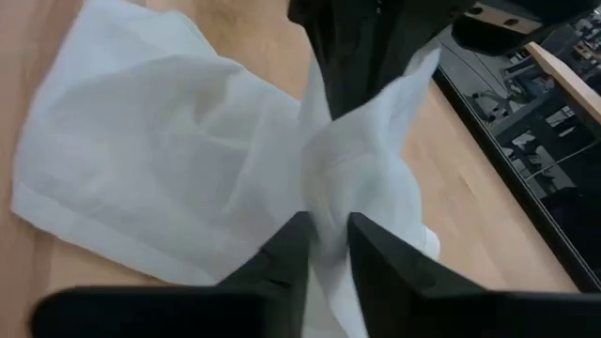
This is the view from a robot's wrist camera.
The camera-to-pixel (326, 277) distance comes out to 0.110 metres.
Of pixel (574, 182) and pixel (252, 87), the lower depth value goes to pixel (252, 87).
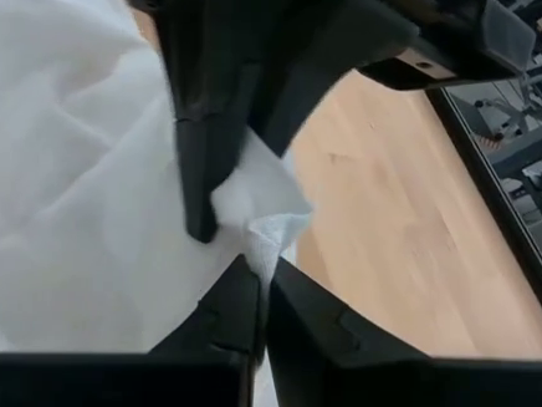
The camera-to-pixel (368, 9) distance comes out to 0.110 metres.
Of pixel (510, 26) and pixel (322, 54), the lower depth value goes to pixel (322, 54).
